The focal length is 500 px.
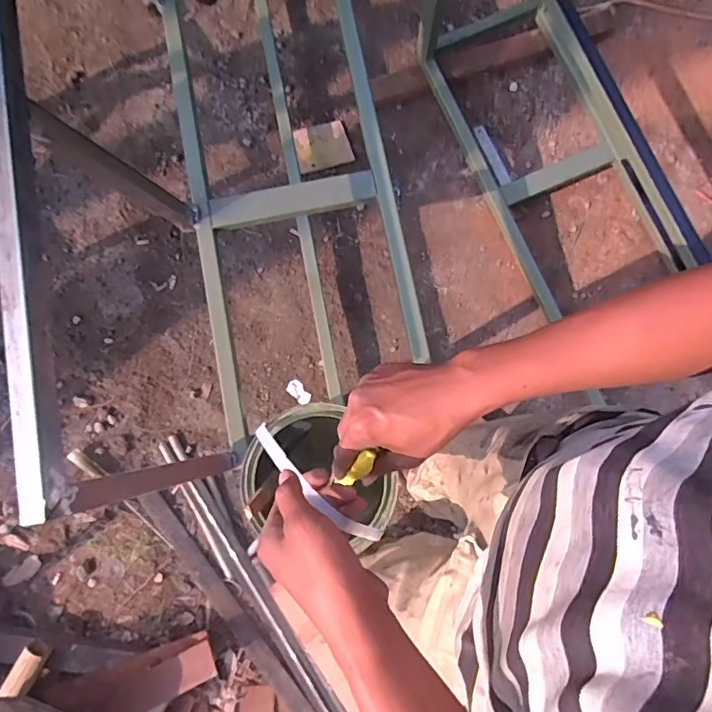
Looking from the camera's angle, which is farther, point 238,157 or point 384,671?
point 238,157

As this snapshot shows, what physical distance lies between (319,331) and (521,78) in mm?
916

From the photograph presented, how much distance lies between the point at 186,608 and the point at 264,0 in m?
1.680

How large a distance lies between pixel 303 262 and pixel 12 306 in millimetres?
870

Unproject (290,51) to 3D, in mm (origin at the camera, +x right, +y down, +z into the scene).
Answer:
(-196, -913, 1498)

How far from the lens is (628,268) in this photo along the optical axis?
4.470ft

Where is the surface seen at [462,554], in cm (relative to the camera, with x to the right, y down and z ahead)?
(11.7, 21.8, 55.0)

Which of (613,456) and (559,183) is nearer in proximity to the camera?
(613,456)

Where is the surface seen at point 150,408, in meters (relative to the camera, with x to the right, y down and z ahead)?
(-0.552, 0.142, 1.341)

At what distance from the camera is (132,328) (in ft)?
4.503

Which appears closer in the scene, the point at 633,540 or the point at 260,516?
the point at 633,540

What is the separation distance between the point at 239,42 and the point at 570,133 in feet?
3.281

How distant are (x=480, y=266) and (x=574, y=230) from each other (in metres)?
0.274

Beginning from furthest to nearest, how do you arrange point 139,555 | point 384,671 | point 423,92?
point 423,92
point 139,555
point 384,671

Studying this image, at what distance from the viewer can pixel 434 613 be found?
0.569 m

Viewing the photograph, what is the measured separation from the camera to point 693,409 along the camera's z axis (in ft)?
1.002

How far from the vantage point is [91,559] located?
4.197ft

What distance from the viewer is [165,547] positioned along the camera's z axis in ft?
4.165

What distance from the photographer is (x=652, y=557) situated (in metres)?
0.245

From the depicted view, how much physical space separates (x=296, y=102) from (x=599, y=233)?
944 mm

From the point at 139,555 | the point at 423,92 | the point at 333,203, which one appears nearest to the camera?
the point at 333,203

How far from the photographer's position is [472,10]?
140.2cm

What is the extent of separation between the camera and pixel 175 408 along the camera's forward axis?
4.395ft
